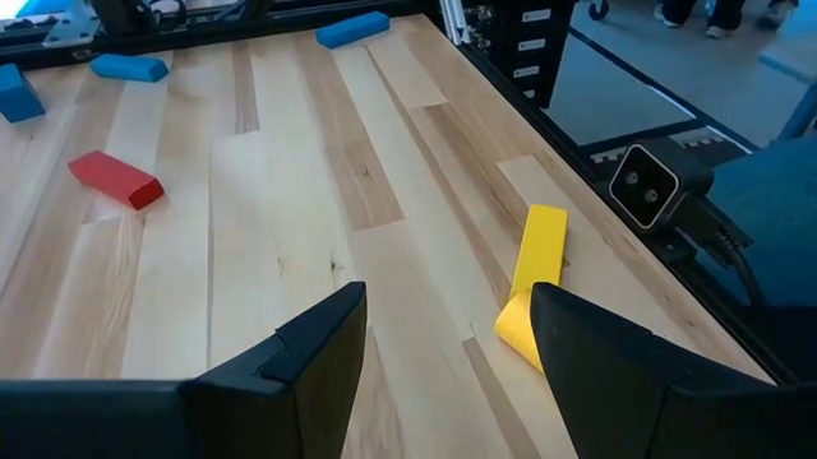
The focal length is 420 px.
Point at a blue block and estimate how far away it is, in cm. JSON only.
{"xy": [123, 68], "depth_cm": 43.2}
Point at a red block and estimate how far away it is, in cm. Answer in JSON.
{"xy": [100, 171], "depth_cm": 31.1}
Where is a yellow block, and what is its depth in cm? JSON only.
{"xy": [538, 263], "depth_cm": 24.1}
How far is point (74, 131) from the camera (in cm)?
37.2
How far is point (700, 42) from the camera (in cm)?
226.0
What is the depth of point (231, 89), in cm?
41.9
